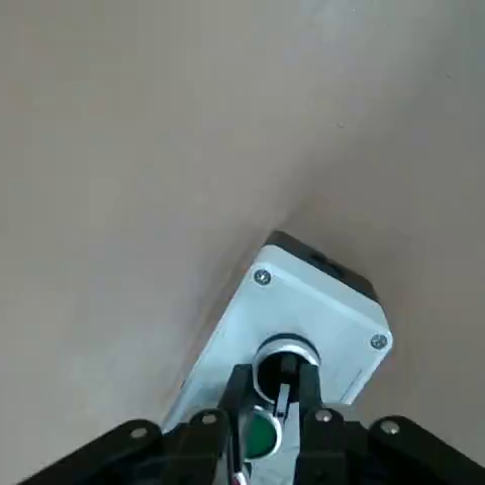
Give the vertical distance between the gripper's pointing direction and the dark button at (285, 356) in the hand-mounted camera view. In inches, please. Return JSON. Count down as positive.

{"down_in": -0.4}

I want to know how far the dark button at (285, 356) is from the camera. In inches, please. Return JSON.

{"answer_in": 6.2}

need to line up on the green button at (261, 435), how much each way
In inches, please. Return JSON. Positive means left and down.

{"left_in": 0.3, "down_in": 1.1}

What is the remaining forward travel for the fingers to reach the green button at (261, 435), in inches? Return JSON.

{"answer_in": 0.2}

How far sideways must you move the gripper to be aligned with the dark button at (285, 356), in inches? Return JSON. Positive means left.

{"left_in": -0.1}

